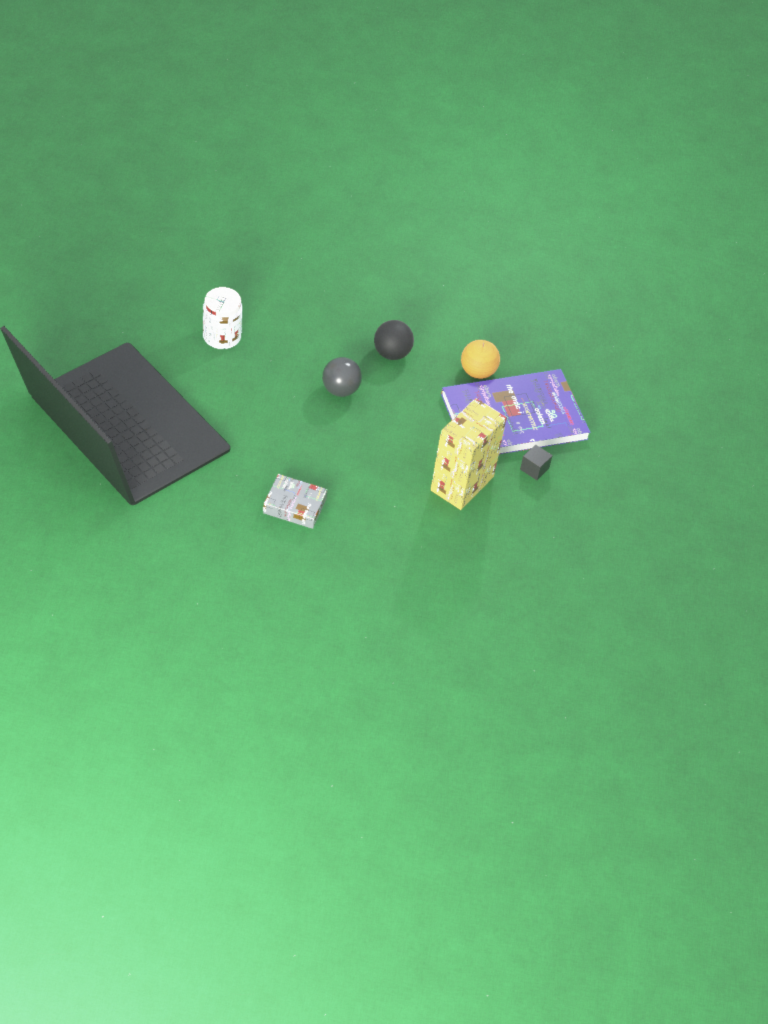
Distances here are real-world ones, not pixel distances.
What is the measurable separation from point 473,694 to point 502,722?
6.7 centimetres

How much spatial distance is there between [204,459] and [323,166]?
0.83 meters

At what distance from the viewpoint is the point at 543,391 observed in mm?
3121

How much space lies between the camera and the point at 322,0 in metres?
3.83

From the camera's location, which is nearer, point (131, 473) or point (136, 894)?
point (136, 894)

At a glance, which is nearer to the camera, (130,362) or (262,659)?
(262,659)

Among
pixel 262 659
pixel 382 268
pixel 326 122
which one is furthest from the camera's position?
pixel 326 122

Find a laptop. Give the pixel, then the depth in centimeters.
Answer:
[128, 416], 300.3 centimeters

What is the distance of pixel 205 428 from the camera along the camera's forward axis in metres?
3.00

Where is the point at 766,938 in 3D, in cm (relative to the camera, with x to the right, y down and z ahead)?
(56.4, 62.9, 251.1)

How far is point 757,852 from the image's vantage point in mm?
2598

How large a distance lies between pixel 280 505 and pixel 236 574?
14.8 cm

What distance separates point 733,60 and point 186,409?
1.62 metres

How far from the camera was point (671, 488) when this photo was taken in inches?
119.35

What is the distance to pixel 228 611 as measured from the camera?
109.56 inches

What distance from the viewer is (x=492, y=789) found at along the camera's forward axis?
2624 millimetres

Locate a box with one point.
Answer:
(295, 501)

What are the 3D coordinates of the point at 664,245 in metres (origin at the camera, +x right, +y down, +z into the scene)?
(0.564, -0.536, 3.425)

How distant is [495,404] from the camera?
3090 mm
